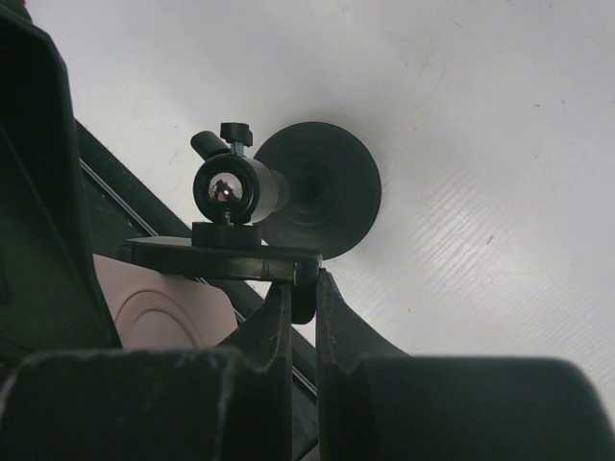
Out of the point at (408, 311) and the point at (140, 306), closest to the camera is the point at (140, 306).
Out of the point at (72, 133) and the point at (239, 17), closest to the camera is the point at (72, 133).
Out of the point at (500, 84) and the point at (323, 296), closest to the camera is the point at (323, 296).
